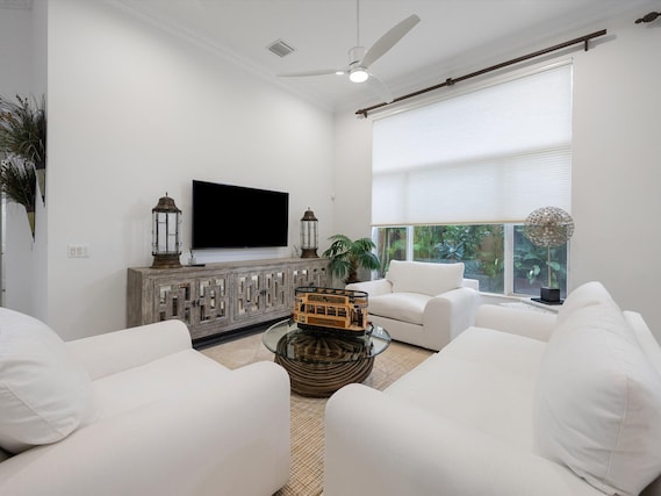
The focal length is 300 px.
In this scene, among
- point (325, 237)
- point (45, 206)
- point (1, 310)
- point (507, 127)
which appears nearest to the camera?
point (1, 310)

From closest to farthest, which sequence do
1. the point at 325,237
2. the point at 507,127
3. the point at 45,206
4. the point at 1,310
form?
the point at 1,310
the point at 45,206
the point at 507,127
the point at 325,237

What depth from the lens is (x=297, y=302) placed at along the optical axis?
201 cm

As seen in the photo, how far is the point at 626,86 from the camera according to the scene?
2.63 m

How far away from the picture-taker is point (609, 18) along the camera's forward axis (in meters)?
2.71

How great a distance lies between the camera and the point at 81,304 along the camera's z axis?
2.65 m

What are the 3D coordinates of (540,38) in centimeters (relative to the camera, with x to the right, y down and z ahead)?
(219, -218, 306)

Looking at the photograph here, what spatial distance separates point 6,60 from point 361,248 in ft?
13.9

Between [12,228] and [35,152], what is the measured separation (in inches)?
55.8

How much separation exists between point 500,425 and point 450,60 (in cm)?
396

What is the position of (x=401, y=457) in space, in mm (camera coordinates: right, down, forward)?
(191, 560, 797)

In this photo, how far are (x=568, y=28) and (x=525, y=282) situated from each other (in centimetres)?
260

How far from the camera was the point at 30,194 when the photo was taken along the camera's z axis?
2.85 metres

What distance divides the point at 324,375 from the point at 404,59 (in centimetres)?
365

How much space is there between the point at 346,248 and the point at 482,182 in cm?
199

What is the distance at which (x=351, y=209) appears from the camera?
4736 millimetres

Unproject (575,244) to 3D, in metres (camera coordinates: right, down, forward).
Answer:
(2.43, -0.04, 2.91)

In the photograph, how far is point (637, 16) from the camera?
2585 mm

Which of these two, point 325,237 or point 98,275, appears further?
point 325,237

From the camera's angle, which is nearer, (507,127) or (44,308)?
(44,308)

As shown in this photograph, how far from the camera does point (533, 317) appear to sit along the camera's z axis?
200cm

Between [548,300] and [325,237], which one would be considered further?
[325,237]

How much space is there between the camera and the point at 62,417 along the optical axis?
813mm
